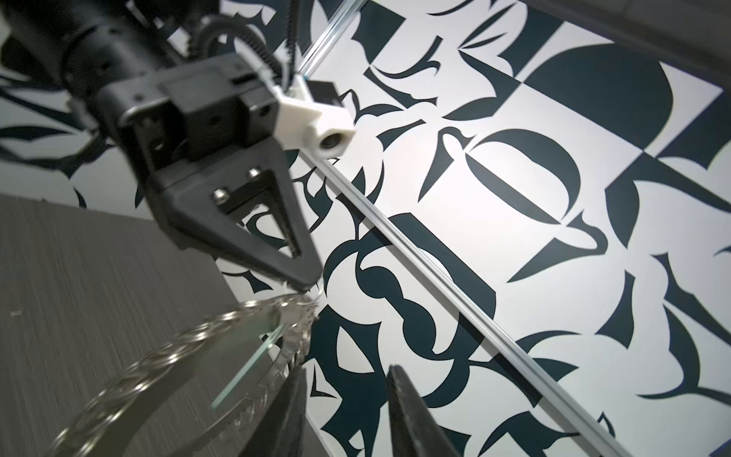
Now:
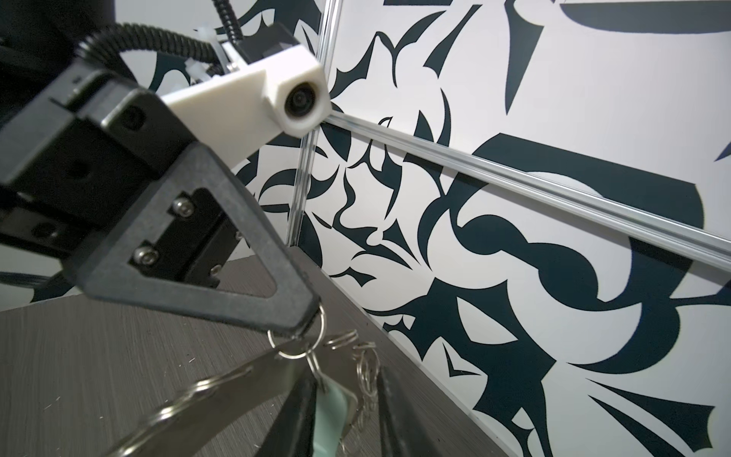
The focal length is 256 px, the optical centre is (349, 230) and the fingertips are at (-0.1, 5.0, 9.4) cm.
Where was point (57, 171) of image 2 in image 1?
[208, 116]
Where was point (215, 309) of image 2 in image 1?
[262, 255]
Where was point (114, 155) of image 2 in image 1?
[233, 122]
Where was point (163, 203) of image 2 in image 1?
[244, 166]
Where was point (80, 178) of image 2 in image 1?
[211, 125]
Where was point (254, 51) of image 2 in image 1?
[316, 94]
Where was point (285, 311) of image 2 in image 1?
[305, 272]
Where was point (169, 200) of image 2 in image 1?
[249, 167]
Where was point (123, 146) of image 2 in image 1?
[248, 122]
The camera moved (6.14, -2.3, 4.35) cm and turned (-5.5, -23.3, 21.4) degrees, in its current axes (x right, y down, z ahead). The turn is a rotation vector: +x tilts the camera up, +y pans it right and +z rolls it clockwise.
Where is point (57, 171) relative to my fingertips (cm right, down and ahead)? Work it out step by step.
Same point in image 1: (208, 116)
Lens distortion: small
With the camera's turn undone = (208, 116) rotated by (5.5, 23.3, -21.4) degrees = (288, 141)
Parallax in x = 288 − 57 = 231 px
Pixels from centre = 288 − 349 = -61 px
Depth = (focal length × move right − pixels from centre × move ahead) / parallax = (256 × 6.14 − (-61) × 4.35) / 231 = (1571.84 − (-265.35)) / 231 = 1837.19 / 231 = 8.0 cm
Right of the camera = (x − centre x) × depth / focal length = (57 − 349) × 8.0 / 256 = -9.1 cm
Down from the camera = (y − centre y) × depth / focal length = (171 − 230) × 8.0 / 256 = -1.8 cm
Offset = (right, down, depth) − fingertips = (-9.1, -1.8, 8.0) − (-0.1, 5.0, 9.4) = (-9.0, -6.8, -1.4) cm
Between the fingers? no
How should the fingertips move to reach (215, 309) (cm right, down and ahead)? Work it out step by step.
Same point in image 1: (262, 255)
Lens distortion: small
With the camera's turn undone = (262, 255) rotated by (5.5, 23.3, -21.4) degrees = (377, 240)
Parallax in x = 377 − 215 = 162 px
Pixels from centre = 377 − 349 = 28 px
Depth = (focal length × move right − pixels from centre × move ahead) / parallax = (256 × 6.14 − 28 × 4.35) / 162 = (1571.84 − 121.8) / 162 = 1450.04 / 162 = 9.0 cm
Right of the camera ≈ -4.7 cm
Down from the camera ≈ 2.6 cm
Offset = (right, down, depth) − fingertips = (-4.7, 2.6, 9.0) − (-0.1, 5.0, 9.4) = (-4.6, -2.4, -0.4) cm
Between the fingers? no
